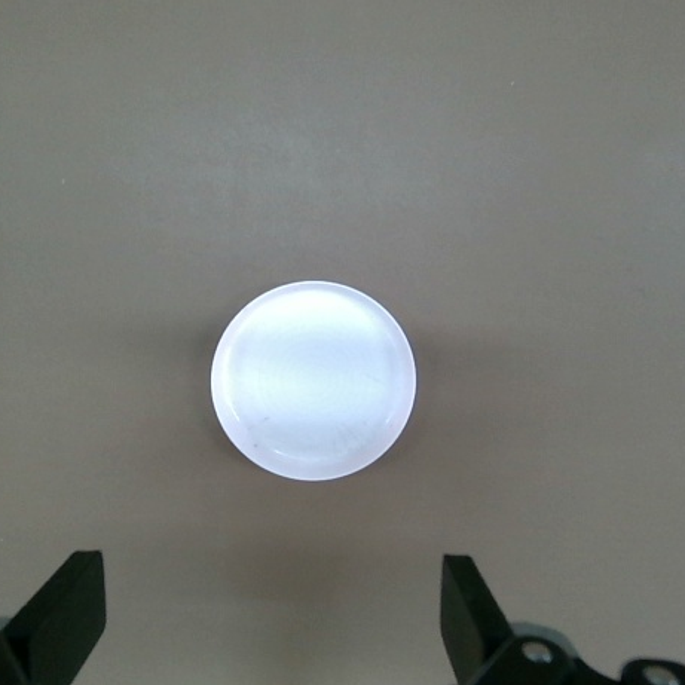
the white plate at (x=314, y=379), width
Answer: 18.4 cm.
